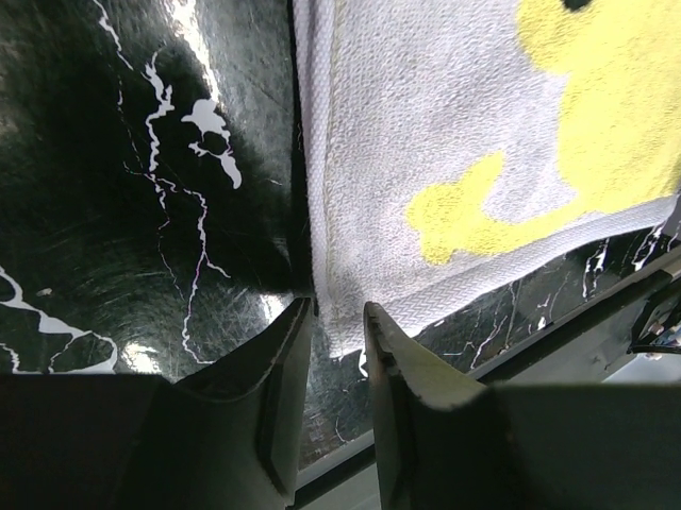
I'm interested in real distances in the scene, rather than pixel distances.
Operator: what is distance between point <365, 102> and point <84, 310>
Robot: 10.1 cm
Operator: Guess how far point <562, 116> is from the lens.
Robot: 16.3 cm
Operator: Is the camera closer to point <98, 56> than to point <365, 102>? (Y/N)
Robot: Y
